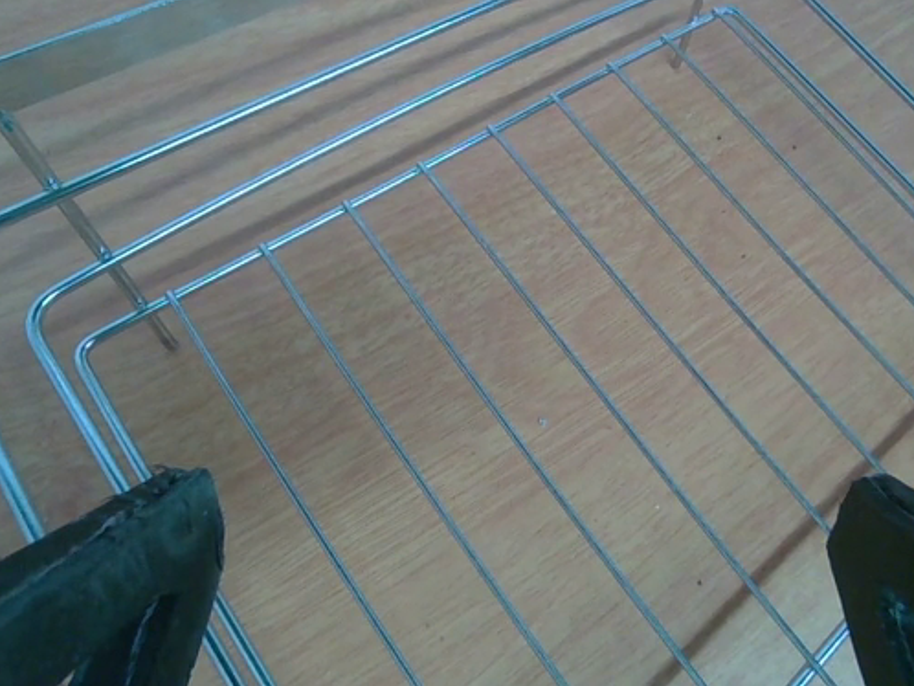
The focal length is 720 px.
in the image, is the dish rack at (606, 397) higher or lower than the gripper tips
higher

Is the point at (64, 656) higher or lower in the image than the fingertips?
lower

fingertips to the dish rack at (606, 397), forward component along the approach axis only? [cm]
13.2 centimeters

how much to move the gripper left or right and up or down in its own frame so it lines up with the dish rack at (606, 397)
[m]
right 0.027 meters / down 0.079 meters

